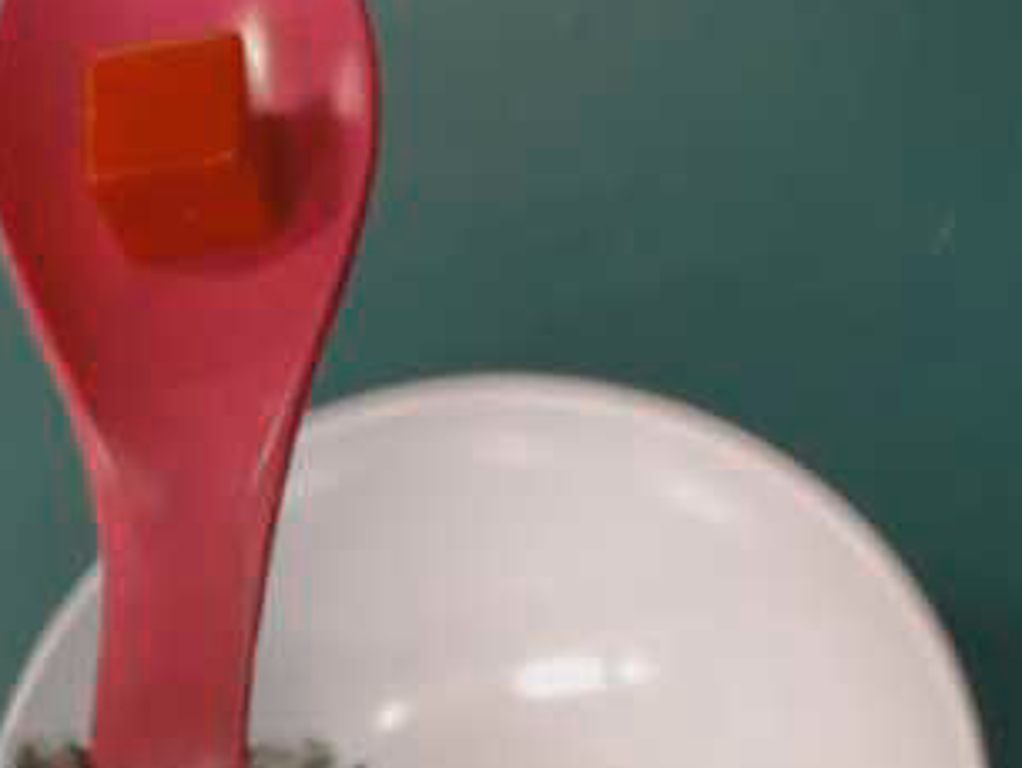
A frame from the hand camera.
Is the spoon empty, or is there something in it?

Something in it

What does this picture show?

A pink spoon with a red-orange cube in it is seen close up, with a white bowl and a dark teal surface behind it.

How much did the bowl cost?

The photo doesn't show what the bowl cost, so I can't tell.

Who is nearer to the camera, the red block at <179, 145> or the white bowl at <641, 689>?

red block

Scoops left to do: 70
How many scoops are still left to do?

There are 70 scoops left to do.

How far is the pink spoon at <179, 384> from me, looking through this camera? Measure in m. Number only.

0.17

